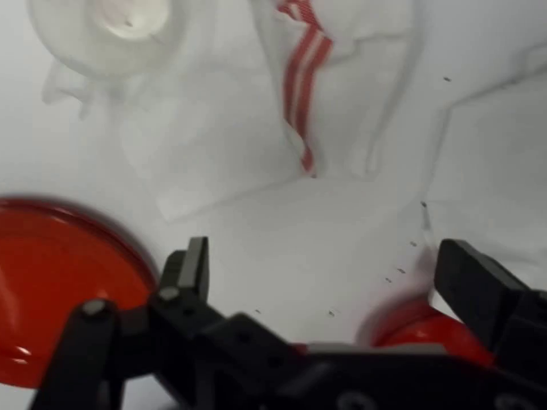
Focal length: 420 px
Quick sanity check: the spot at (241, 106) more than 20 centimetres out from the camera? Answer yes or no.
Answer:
Yes.
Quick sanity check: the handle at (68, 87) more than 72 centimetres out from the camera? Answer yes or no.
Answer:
No.
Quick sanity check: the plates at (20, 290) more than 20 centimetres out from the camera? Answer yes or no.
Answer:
Yes.
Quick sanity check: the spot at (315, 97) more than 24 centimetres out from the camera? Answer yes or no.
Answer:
Yes.
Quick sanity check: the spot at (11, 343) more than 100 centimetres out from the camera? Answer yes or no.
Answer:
No.
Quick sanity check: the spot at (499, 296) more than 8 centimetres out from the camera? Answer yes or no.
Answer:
Yes.
